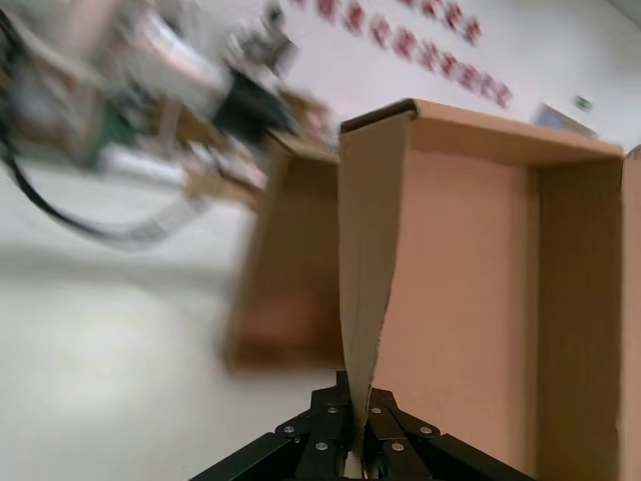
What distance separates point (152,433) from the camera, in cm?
35.3
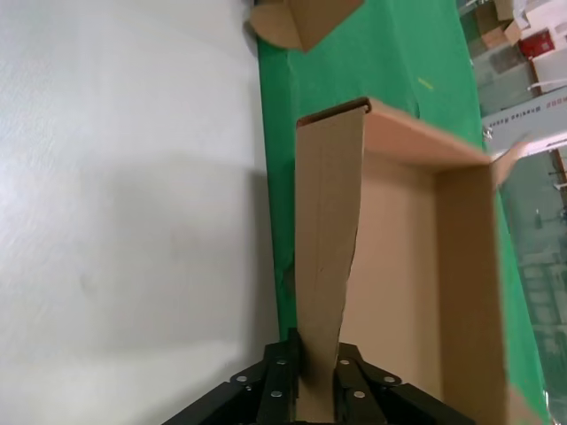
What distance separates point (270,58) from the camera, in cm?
27.2
